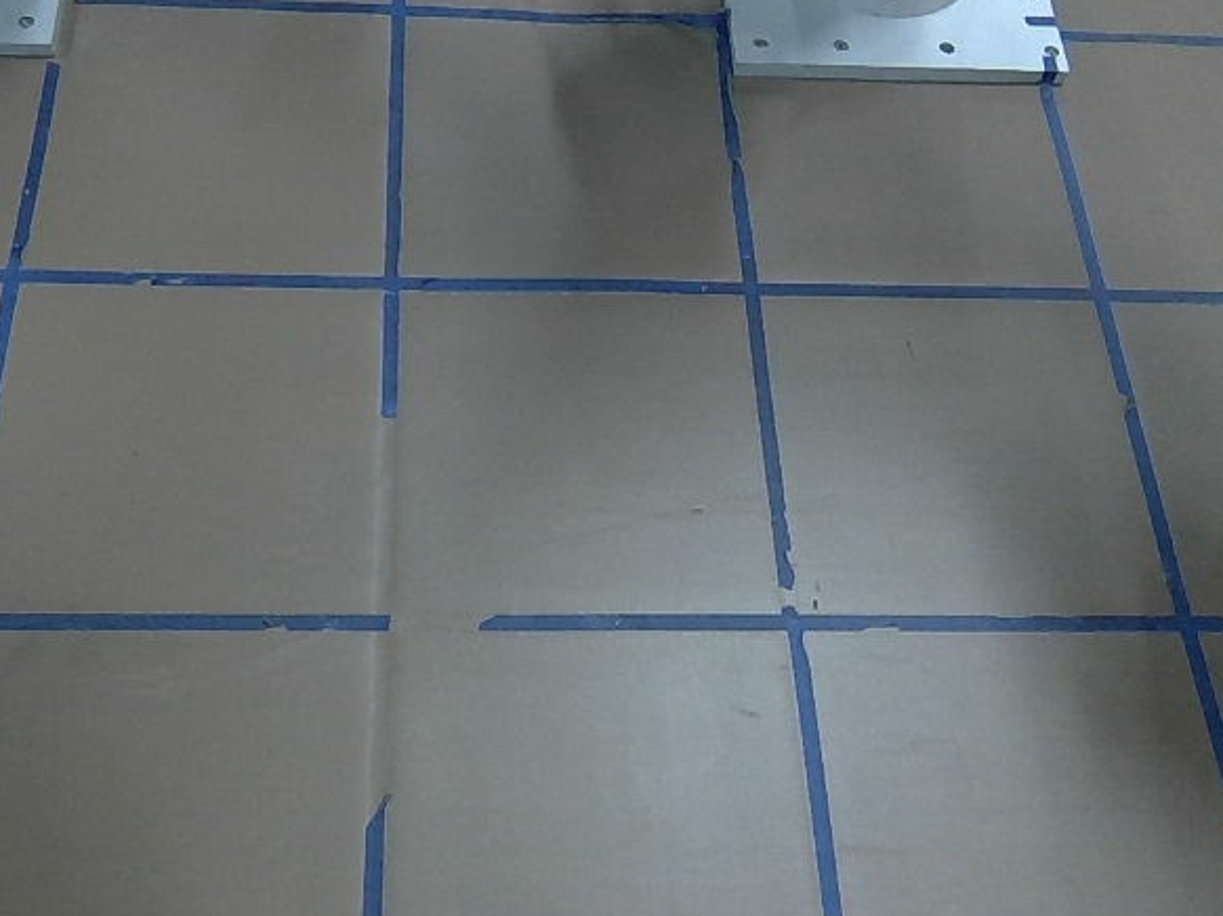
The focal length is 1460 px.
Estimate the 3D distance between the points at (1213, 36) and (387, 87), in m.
0.631
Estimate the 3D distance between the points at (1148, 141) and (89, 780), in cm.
83.9
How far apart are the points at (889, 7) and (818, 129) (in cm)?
12.3
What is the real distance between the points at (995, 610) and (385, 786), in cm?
37.5
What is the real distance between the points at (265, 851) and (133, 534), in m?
0.207
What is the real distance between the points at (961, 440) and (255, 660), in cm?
46.0
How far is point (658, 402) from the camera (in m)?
0.936
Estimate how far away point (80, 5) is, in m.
1.079
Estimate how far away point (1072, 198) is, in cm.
103.6
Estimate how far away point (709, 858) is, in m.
0.794
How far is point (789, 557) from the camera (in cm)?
88.4
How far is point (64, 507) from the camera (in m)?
0.878
